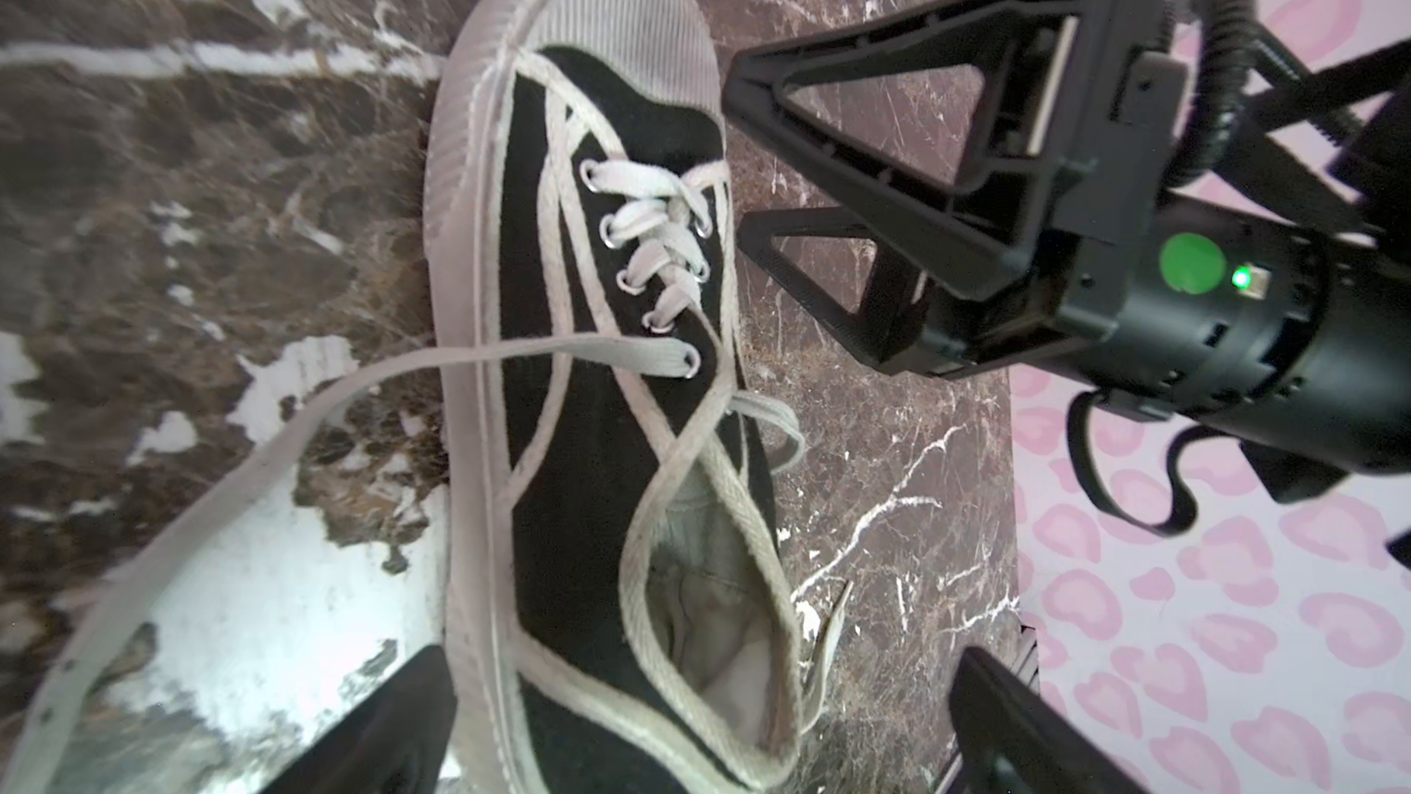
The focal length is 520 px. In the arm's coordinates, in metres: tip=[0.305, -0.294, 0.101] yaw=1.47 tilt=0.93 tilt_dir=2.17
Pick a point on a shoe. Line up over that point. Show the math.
Shoe: pixel (636, 706)
Going straight down, the gripper lands at: (592, 633)
Gap right in the image ≈ 0.007 m
Gap up in the image ≈ -0.015 m
Image right, in the arm's axes = (cos(yaw), sin(yaw)) = (cos(1.47), sin(1.47)) = (0.101, 0.995)
Image up, in the arm's axes = (-sin(yaw), cos(yaw)) = (-0.995, 0.101)
Move = gap right · image right + gap up · image up = 0.007 · (0.101, 0.995) + (-0.015) · (-0.995, 0.101) = (0.016, 0.005) m
Goal = tip + move = (0.305, -0.294) + (0.016, 0.005) = (0.321, -0.289) m
Length of the move = √(0.016² + 0.005²) = 0.017 m
Lined up before the move (within 0.02 m)? 0.017 < 0.02, so yes
